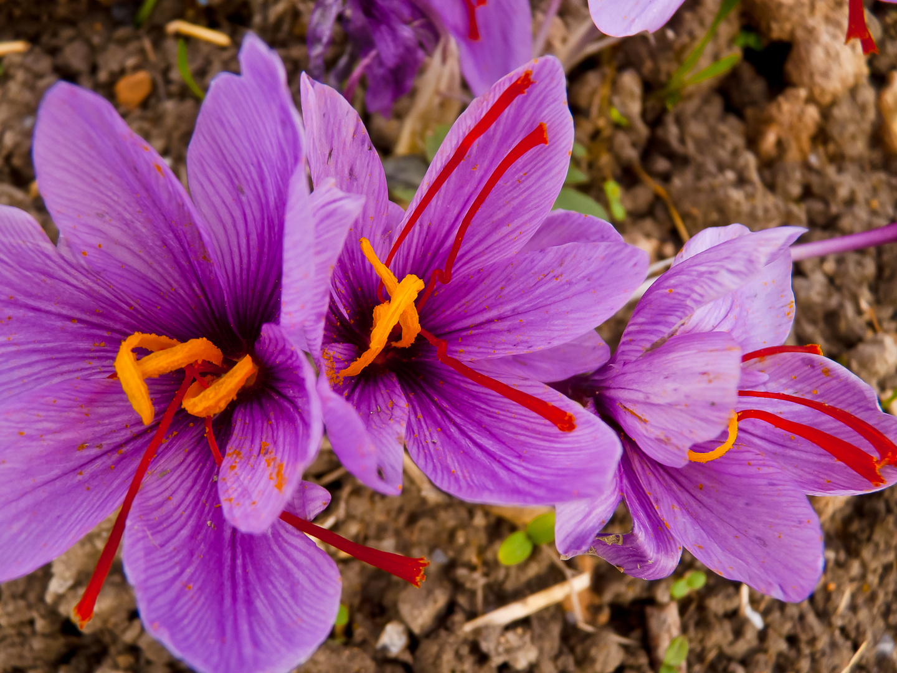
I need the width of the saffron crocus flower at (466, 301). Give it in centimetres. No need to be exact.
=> 4
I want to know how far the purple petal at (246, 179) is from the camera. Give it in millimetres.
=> 98
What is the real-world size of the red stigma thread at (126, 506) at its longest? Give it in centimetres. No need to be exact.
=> 3
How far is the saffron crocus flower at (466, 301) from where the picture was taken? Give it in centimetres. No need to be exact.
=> 11
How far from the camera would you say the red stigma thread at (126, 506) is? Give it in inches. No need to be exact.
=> 4
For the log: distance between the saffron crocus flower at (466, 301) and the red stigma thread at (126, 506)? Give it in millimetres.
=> 43
